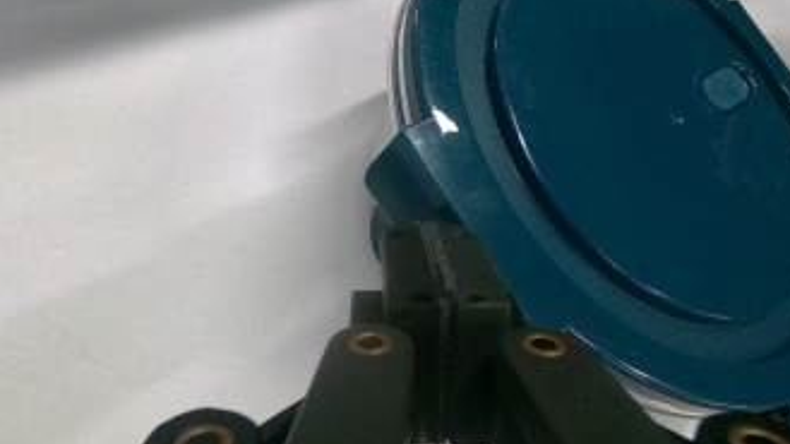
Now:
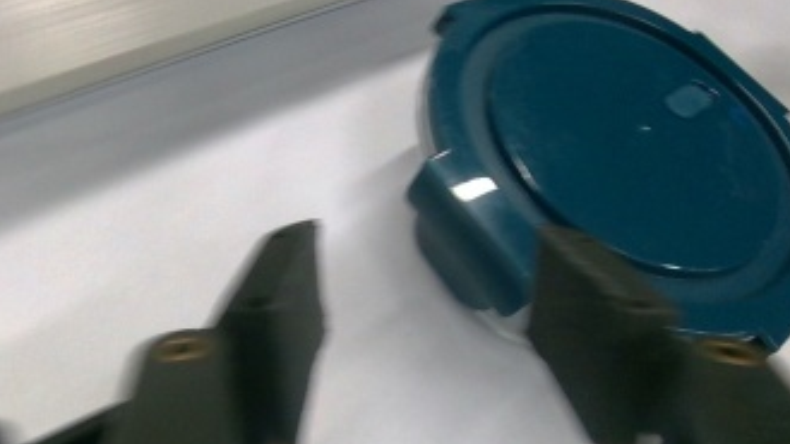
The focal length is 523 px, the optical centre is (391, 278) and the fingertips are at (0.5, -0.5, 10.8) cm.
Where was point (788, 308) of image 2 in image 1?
out of view
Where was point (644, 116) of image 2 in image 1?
[676, 102]
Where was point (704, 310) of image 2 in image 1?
[724, 371]
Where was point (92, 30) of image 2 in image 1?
out of view
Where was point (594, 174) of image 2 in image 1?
[616, 175]
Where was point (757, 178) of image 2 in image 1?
out of view
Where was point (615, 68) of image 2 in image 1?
[646, 32]
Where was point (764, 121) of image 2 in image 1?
out of view
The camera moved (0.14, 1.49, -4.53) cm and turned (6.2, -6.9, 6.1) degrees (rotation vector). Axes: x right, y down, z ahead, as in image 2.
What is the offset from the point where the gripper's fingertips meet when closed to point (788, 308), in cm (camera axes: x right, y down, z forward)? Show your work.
Same point in image 1: out of view, so can't triangulate
Estimated depth ≈ 15.9 cm
Right of the camera = (x - centre x) · depth / focal length = (788 - 391) · 15.9 / 523 = 12.1 cm
Down from the camera = (y - centre y) · depth / focal length = (308 - 278) · 15.9 / 523 = 0.9 cm
Offset = (right, down, depth) - fingertips = (12.1, 0.9, 15.9) - (0.5, -0.5, 10.8) = (11.6, 1.4, 5.1) cm
If I closed now, would that point be between the fingertips? no
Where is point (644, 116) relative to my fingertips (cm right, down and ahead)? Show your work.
Same point in image 1: (676, 102)
Lens distortion: small
With the camera's turn undone = (676, 102) rotated by (-6.2, 6.9, -6.1) degrees = (733, 119)
Shift in x = 733 - 644 = 89 px
Pixels from centre = 733 - 391 = 342 px
Depth = (focal length · move right - pixels from centre · move ahead) / shift = (523 · 0.14 - 342 · (-4.53)) / 89 = (73.22 - (-1549.26)) / 89 = 1622.48 / 89 = 18.2 cm
Right of the camera = (x - centre x) · depth / focal length = (644 - 391) · 18.2 / 523 = 8.8 cm
Down from the camera = (y - centre y) · depth / focal length = (116 - 278) · 18.2 / 523 = -5.6 cm
Offset = (right, down, depth) - fingertips = (8.8, -5.6, 18.2) - (0.5, -0.5, 10.8) = (8.3, -5.1, 7.4) cm
If I closed now, would that point be between the fingertips? no
